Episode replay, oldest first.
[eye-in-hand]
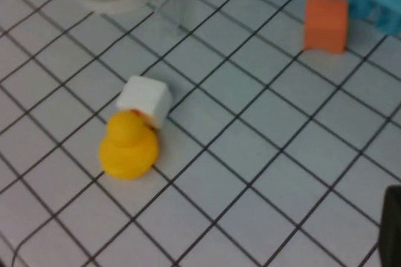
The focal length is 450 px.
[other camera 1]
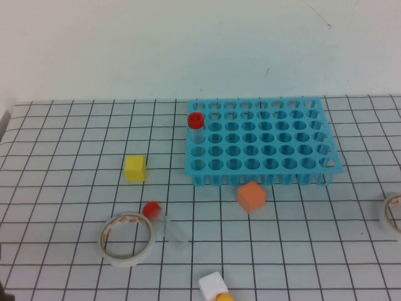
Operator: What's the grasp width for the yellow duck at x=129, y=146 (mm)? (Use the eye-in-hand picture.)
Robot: Close to 45 millimeters.
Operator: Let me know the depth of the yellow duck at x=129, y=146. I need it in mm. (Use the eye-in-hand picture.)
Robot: About 356 millimeters from the camera.
